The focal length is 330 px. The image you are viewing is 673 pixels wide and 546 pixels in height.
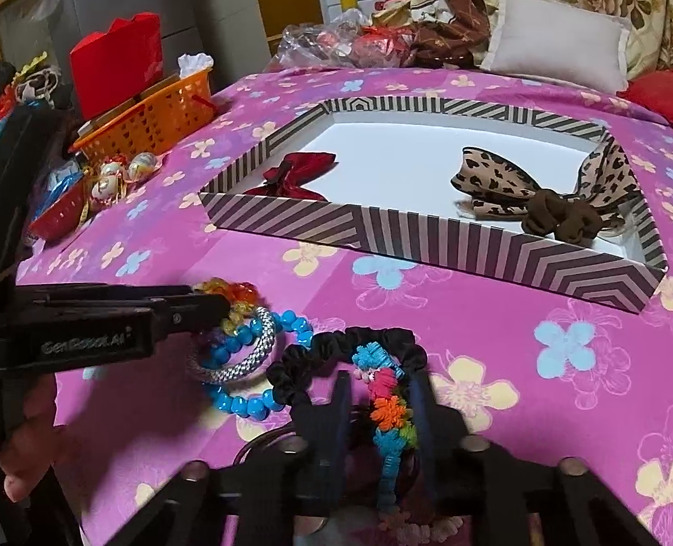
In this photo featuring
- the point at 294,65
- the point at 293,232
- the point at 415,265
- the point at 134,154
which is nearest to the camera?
the point at 415,265

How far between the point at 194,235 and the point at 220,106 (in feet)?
1.751

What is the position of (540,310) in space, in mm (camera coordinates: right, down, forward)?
(108, 19, 149)

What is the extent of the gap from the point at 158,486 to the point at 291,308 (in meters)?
0.128

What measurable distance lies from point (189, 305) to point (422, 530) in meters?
0.147

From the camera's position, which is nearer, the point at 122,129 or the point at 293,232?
the point at 293,232

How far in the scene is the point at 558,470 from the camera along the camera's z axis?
0.175ft

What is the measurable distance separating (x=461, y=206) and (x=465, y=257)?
69mm

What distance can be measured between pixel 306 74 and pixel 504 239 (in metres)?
0.838

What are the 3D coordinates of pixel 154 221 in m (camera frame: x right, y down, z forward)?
(-0.206, -0.060, 0.327)

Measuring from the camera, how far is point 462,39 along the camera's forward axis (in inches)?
26.61

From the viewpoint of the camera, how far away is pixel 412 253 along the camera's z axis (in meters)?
0.187

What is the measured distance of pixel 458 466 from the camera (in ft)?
0.216

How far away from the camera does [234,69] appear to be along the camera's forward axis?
148.3 cm

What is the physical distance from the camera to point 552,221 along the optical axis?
0.511 feet

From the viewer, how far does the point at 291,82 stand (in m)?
0.716

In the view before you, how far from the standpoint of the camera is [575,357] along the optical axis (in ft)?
0.410

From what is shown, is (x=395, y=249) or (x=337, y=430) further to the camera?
(x=395, y=249)

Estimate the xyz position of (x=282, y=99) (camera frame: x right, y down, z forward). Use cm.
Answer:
(-11.6, -34.5, 58.1)

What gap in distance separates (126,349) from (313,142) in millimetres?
322

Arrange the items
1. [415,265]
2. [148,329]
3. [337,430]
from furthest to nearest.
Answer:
1. [415,265]
2. [148,329]
3. [337,430]

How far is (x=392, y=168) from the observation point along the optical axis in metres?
0.280

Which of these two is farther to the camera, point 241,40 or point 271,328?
point 241,40
